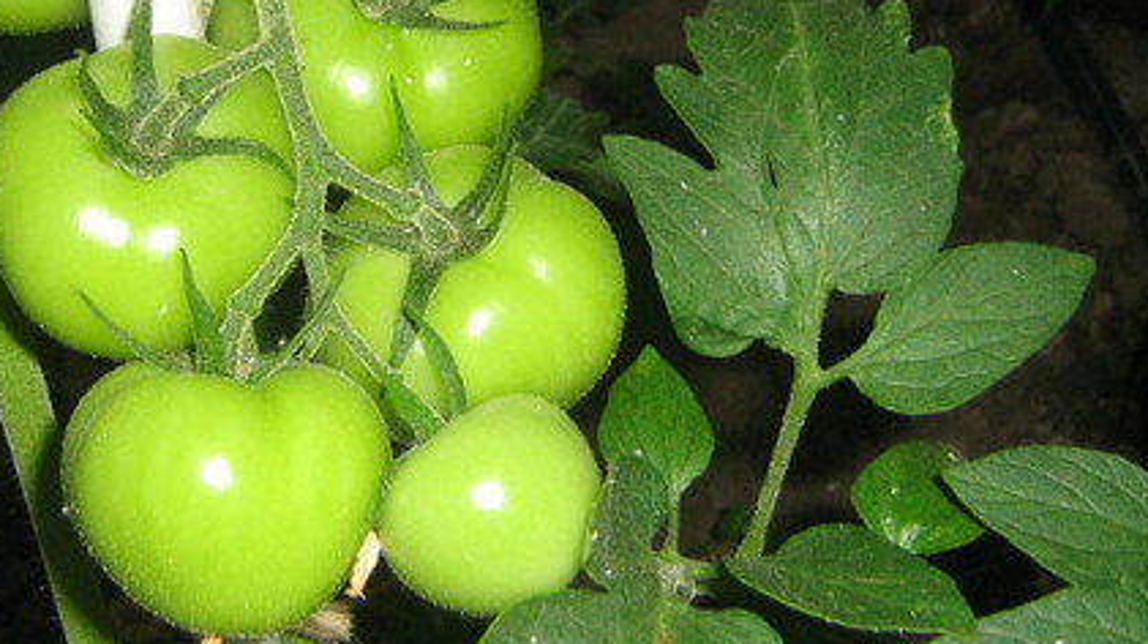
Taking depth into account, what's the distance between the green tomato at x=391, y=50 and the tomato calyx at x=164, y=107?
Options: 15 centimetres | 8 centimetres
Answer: 8 centimetres
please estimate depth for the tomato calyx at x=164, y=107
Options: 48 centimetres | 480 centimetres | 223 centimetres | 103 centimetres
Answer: 48 centimetres
